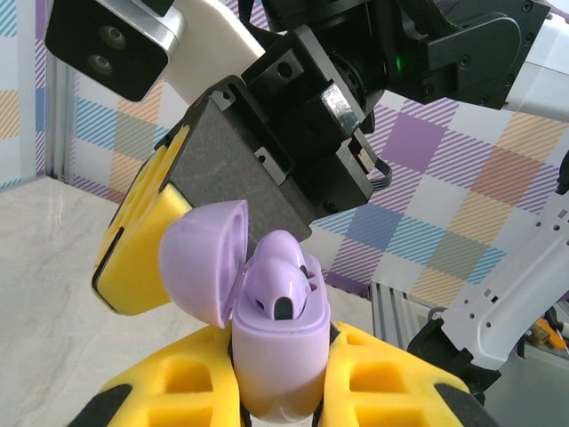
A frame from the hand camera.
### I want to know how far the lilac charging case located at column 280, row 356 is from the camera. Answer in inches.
Estimated at 2.4 in.

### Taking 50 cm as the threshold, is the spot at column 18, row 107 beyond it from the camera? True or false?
true

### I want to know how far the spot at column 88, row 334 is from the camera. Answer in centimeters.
That's 42.6 cm.

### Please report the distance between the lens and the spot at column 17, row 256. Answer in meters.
Close to 0.502 m.

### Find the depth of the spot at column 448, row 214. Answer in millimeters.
Somewhere near 668 mm.

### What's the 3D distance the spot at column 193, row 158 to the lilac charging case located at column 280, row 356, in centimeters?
Just about 6.2 cm.

